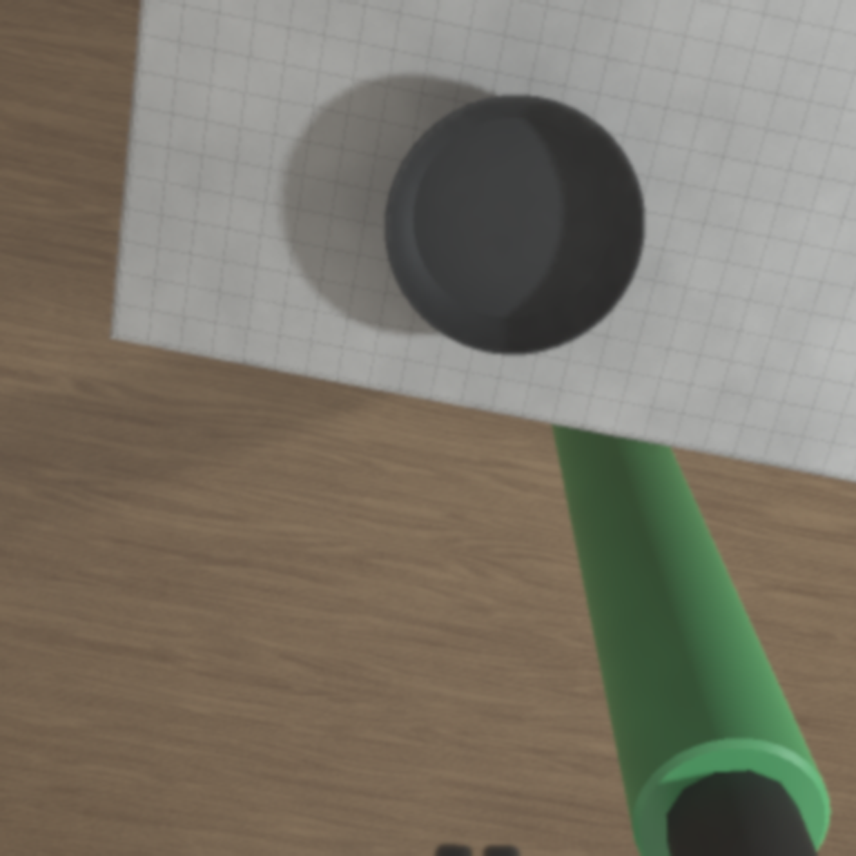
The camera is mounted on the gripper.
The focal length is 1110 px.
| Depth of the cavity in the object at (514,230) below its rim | 1.9cm |
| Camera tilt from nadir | 21 degrees |
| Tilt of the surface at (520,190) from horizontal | 0 degrees |
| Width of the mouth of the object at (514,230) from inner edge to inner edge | 9.2cm |
